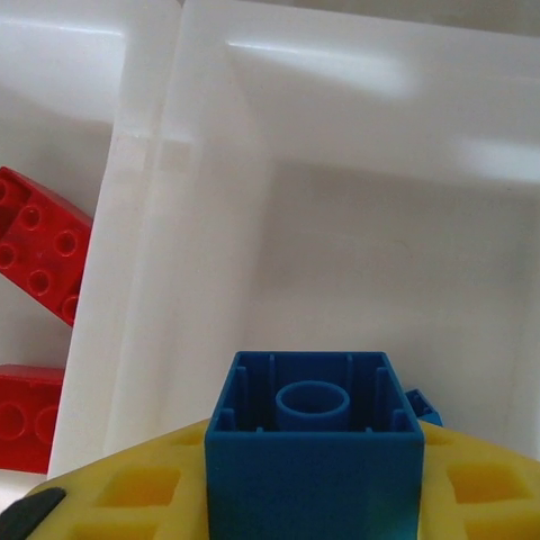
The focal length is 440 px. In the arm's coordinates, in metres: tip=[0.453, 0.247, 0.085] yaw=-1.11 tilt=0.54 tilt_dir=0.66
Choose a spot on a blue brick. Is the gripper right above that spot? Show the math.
Blue brick: pixel (314, 433)
Going straight down, the gripper lands at: (303, 442)
Error right in the picture ≈ 0.005 m
Error up in the picture ≈ 0.011 m
Picture right, in the arm's axes = (cos(yaw), sin(yaw)) = (cos(-1.11), sin(-1.11)) = (0.445, -0.896)
Picture up, in the arm's axes = (-sin(yaw), cos(yaw)) = (0.896, 0.445)
Move = error right · picture right + error up · picture up = 0.005 · (0.445, -0.896) + 0.011 · (0.896, 0.445) = (0.012, 0.000) m
New position = tip + move = (0.453, 0.247) + (0.012, 0.000) = (0.465, 0.247) m
Distance to move = √(0.012² + 0.000²) = 0.012 m
Lined up (within 0.02 m)? 0.012 < 0.02, so yes
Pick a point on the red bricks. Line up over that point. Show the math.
Red bricks: pixel (25, 242)
Going straight down, the gripper lands at: (303, 442)
Error right in the picture ≈ -0.102 m
Error up in the picture ≈ 0.052 m
Picture right, in the arm's axes = (cos(yaw), sin(yaw)) = (cos(-1.11), sin(-1.11)) = (0.445, -0.896)
Picture up, in the arm's axes = (-sin(yaw), cos(yaw)) = (0.896, 0.445)
Move = error right · picture right + error up · picture up = -0.102 · (0.445, -0.896) + 0.052 · (0.896, 0.445) = (0.001, 0.115) m
New position = tip + move = (0.453, 0.247) + (0.001, 0.115) = (0.454, 0.362) m
Distance to move = √(0.001² + 0.115²) = 0.115 m
Lined up before the move (within 0.02 m)? 0.115 ≥ 0.02, so no
